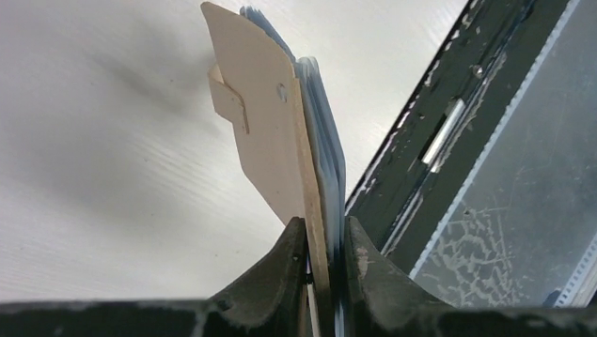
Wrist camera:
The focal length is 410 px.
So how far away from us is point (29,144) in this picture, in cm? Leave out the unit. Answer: 23.3
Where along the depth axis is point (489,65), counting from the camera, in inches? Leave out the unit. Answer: 15.0
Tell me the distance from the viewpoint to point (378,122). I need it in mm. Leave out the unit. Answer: 340
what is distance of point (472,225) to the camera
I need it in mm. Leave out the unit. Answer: 437
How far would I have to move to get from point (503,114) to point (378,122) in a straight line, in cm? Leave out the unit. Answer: 16.1
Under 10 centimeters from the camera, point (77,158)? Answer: no
